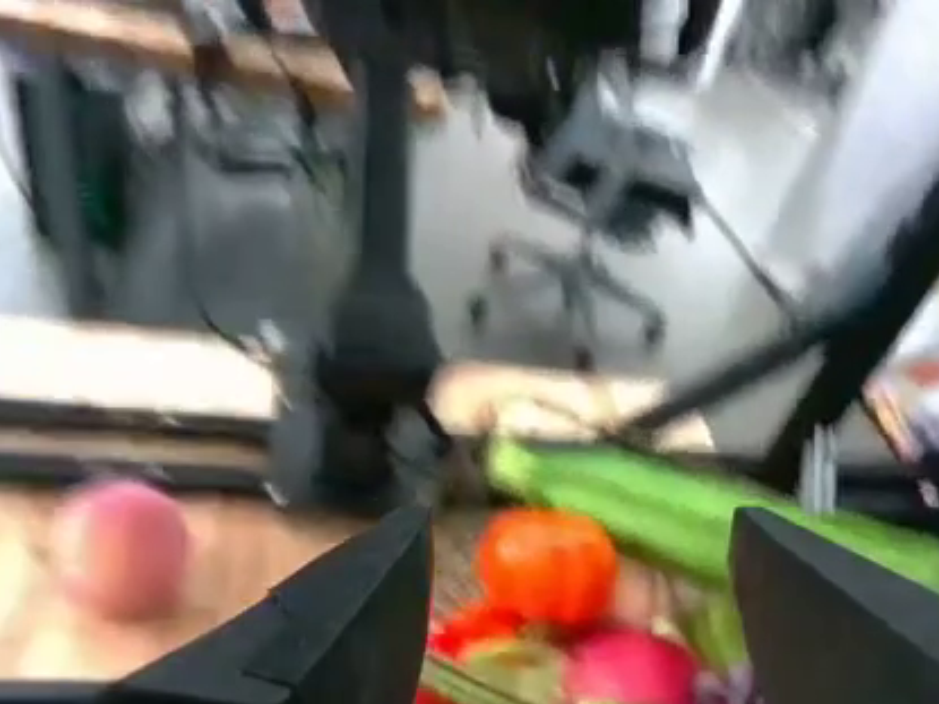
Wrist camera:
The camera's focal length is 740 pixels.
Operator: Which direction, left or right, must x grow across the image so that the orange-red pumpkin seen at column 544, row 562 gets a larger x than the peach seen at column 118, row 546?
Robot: right
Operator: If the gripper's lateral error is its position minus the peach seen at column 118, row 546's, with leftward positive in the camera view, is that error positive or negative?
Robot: negative
